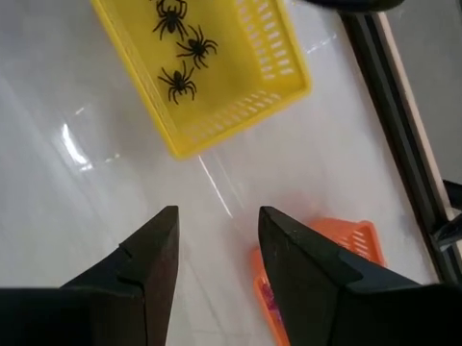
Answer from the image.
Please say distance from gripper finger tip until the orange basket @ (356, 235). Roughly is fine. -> The fingertips are 222 millimeters from the orange basket @ (356, 235).
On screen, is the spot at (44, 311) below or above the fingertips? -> In the photo, the spot at (44, 311) is below the fingertips.
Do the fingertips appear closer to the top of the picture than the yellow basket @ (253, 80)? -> No.
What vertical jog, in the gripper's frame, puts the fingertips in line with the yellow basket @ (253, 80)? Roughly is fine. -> The up/down offset of the yellow basket @ (253, 80) from the tool axis, in the gripper's frame, is 35 millimeters up.
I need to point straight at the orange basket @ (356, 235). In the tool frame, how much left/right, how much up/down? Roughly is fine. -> The sideways and vertical offset from the gripper's axis to the orange basket @ (356, 235) is 133 millimeters right and 98 millimeters down.
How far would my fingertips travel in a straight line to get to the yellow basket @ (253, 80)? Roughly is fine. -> 189 millimeters from the fingertips.
